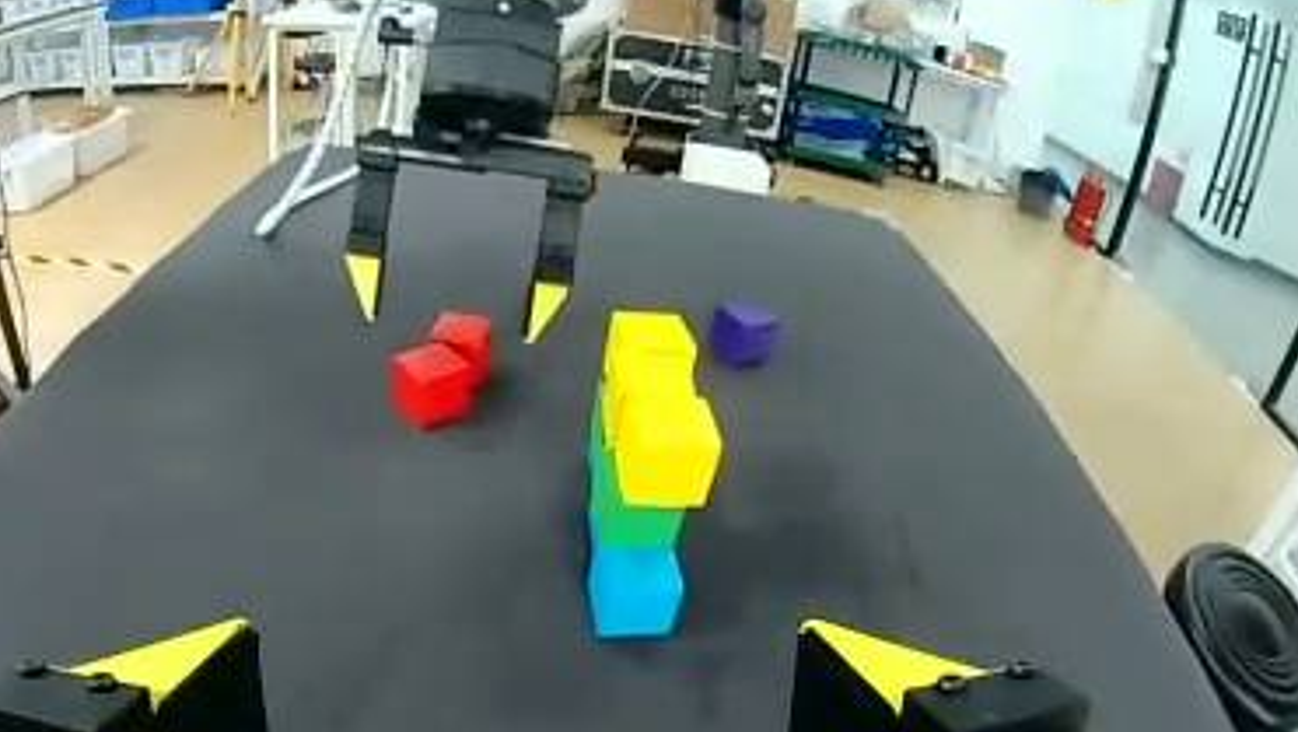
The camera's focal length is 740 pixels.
Measured across, the yellow cube at pixel (666, 450) comes to 3.9 cm.
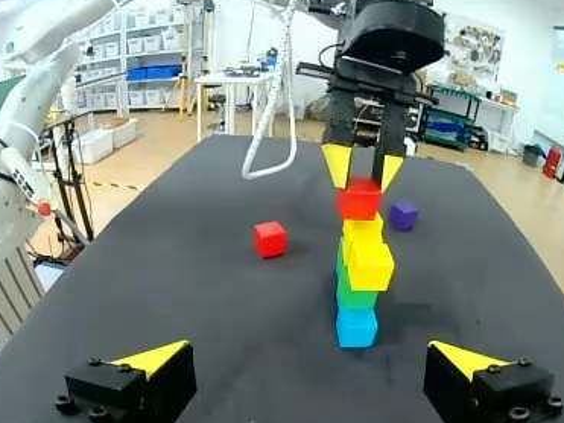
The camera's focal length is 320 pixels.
Measured across, the red cube at pixel (361, 200) comes to 3.7 cm.
